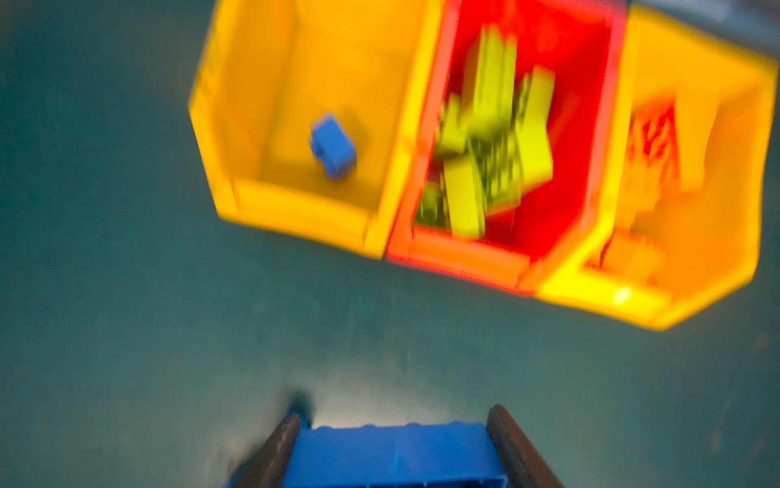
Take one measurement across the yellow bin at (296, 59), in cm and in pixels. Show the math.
Actual size ~ 12.3 cm
Opposite edges: (194, 83), (417, 130)
Apparent size = sqrt((417 - 194)**2 + (130 - 83)**2) = 228 px
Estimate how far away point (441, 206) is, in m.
0.209
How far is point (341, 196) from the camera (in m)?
0.229
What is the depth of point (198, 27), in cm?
22.5
